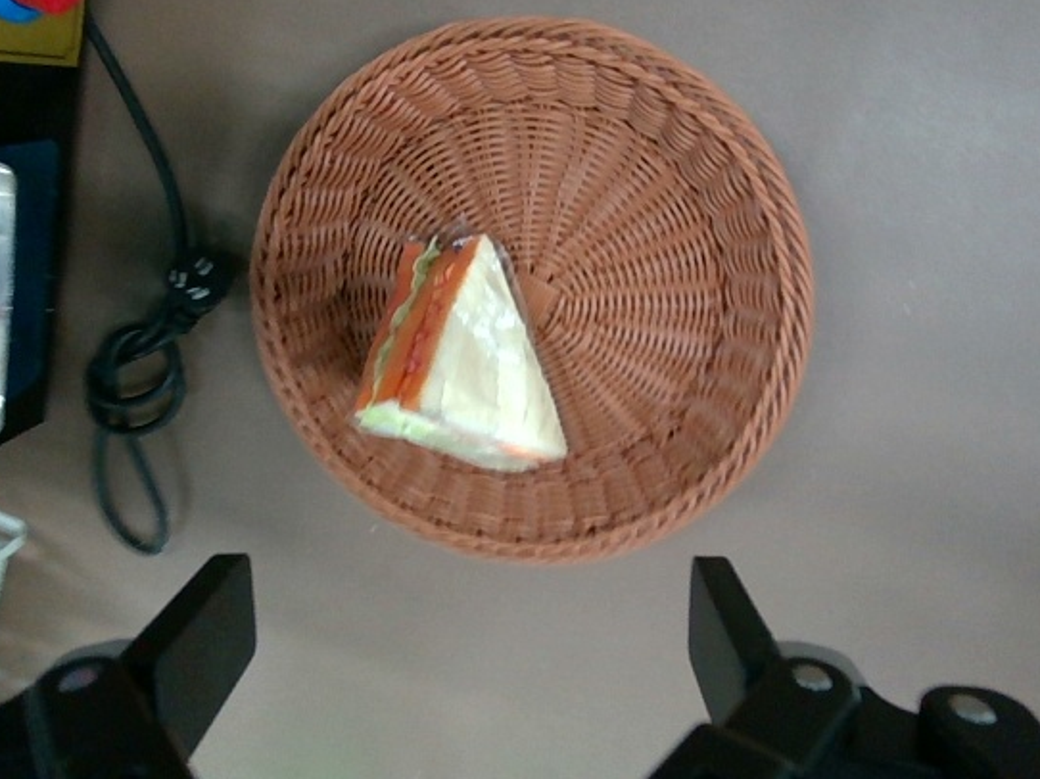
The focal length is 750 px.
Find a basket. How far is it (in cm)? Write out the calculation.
Pixel: (720, 240)
Endpoints: (252, 289), (812, 289)
Size in pixels = 812 − 252 = 560 px
Real size ≈ 28.9 cm
Distance from the camera = focal length × real size ÷ size in pixels = 750 × 28.9 ÷ 560 = 38.7 cm
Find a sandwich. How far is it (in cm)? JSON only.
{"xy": [459, 361], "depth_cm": 34.5}
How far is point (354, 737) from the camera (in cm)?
55.2
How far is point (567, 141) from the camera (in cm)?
39.7
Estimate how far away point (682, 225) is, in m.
0.41
